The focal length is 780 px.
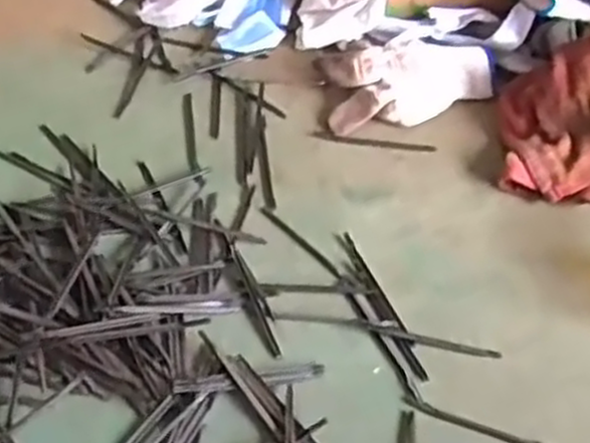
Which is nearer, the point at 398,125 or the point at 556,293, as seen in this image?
the point at 556,293

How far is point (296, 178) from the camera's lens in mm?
653

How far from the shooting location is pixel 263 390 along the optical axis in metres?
0.526

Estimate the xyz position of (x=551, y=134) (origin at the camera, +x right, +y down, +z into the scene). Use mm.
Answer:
(209, -73, 664)

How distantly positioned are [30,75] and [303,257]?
31.8cm

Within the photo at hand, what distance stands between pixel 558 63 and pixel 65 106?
0.424 m

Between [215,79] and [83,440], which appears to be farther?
[215,79]

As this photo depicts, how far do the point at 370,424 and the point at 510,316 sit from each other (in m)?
0.135

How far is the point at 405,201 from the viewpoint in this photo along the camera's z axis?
0.651 m

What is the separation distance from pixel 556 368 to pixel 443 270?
0.103 m

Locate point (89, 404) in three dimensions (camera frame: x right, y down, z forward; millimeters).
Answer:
(-137, 121, 516)

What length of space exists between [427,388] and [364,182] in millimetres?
188

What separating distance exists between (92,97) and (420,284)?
0.335 m

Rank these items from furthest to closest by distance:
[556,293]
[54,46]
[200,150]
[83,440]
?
[54,46], [200,150], [556,293], [83,440]

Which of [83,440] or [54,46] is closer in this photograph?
[83,440]

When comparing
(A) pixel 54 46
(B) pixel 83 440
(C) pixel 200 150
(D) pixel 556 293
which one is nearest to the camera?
(B) pixel 83 440

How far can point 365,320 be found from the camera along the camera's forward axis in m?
0.571

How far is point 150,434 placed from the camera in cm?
50.6

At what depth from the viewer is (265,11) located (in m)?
0.772

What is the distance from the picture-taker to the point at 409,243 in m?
0.625

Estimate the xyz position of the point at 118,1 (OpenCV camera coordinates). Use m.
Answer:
(-0.179, -0.222, 0.772)

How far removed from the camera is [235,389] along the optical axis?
52.6 cm

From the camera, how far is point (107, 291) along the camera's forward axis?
55.7 centimetres
